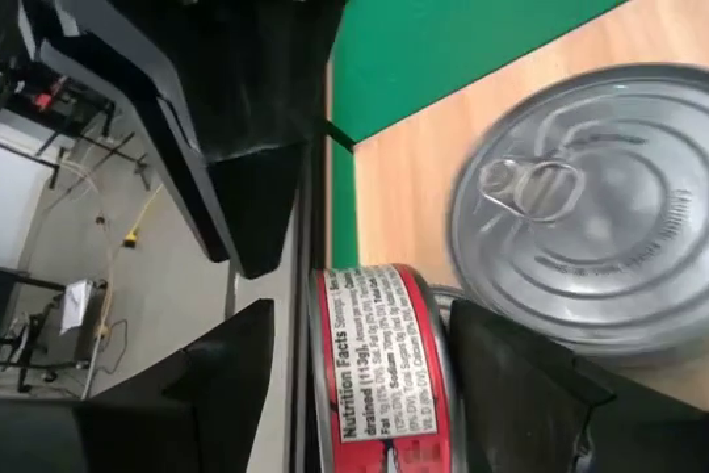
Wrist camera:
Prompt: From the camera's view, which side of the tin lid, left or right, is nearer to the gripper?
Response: Left

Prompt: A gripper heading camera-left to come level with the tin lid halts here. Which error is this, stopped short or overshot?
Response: Overshot

